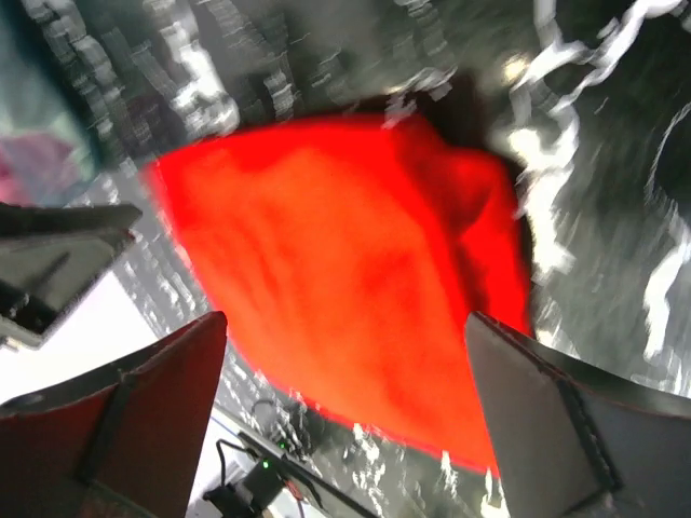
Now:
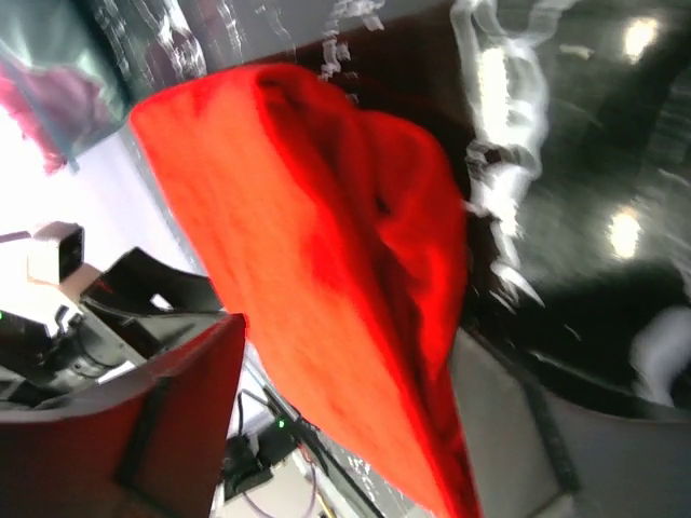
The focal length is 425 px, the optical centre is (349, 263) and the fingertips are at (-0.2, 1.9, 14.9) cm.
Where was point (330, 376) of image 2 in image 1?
[390, 367]
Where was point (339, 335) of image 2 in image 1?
[408, 330]
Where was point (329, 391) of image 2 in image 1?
[386, 382]
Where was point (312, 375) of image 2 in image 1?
[366, 371]
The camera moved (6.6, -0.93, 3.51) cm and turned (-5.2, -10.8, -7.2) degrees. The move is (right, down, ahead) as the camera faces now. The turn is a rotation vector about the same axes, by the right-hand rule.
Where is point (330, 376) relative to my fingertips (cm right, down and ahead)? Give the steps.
Match in image 1: (390, 367)
Lens distortion: small
With the camera's turn undone = (390, 367) rotated by (5.2, 10.8, 7.2) degrees = (460, 339)
Parallax in x = 460 − 330 = 130 px
Pixels from centre = 460 − 349 = 111 px
Depth = (focal length × move right − pixels from centre × move ahead) / parallax = (425 × 6.6 − 111 × 3.51) / 130 = (2805 − 389.61) / 130 = 2415.39 / 130 = 18.6 cm
Right of the camera = (x − centre x) × depth / focal length = (330 − 349) × 18.6 / 425 = -0.8 cm
Down from the camera = (y − centre y) × depth / focal length = (376 − 263) × 18.6 / 425 = 4.9 cm
Offset = (right, down, depth) − fingertips = (-0.8, 4.9, 18.6) − (-0.2, 1.9, 14.9) = (-0.6, 3.0, 3.7) cm
If I closed now, would that point be between the fingertips? no
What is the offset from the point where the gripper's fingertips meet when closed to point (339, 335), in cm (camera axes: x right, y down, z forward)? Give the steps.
Match in image 1: (408, 330)
Lens distortion: small
With the camera's turn undone = (408, 330) rotated by (5.2, 10.8, 7.2) degrees = (485, 305)
Parallax in x = 485 − 339 = 146 px
Pixels from centre = 485 − 349 = 136 px
Depth = (focal length × move right − pixels from centre × move ahead) / parallax = (425 × 6.6 − 136 × 3.51) / 146 = (2805 − 477.36) / 146 = 2327.64 / 146 = 15.9 cm
Right of the camera = (x − centre x) × depth / focal length = (339 − 349) × 15.9 / 425 = -0.4 cm
Down from the camera = (y − centre y) × depth / focal length = (335 − 263) × 15.9 / 425 = 2.7 cm
Offset = (right, down, depth) − fingertips = (-0.4, 2.7, 15.9) − (-0.2, 1.9, 14.9) = (-0.2, 0.8, 1.0) cm
If I closed now, would that point be between the fingertips? maybe
